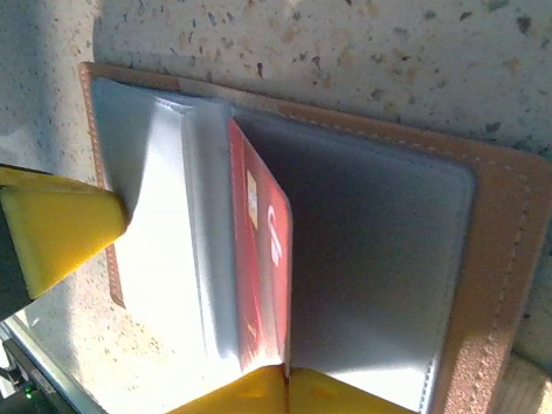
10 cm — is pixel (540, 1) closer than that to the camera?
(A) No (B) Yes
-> B
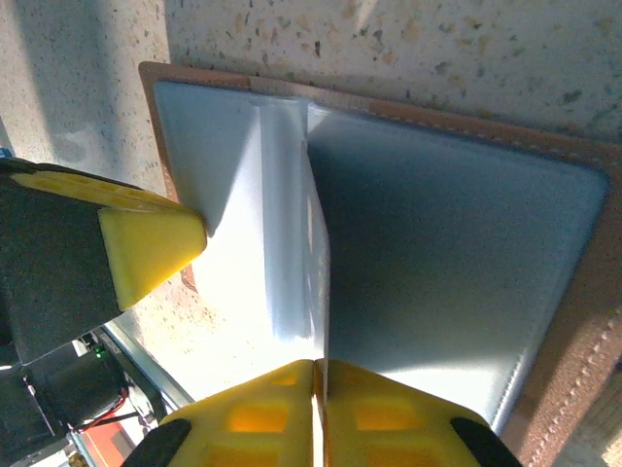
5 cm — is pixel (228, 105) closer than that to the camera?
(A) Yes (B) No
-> B
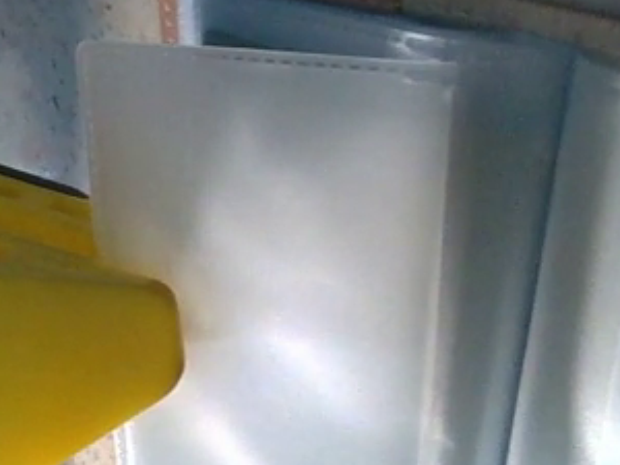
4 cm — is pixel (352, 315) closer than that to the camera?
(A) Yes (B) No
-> B
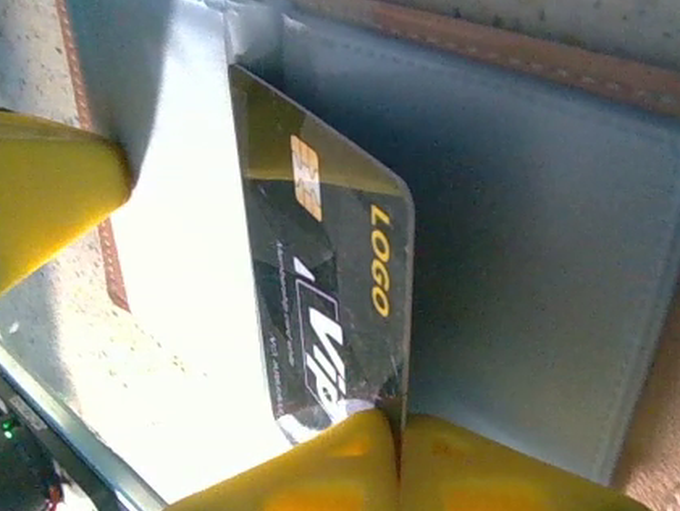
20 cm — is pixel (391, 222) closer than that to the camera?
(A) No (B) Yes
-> B
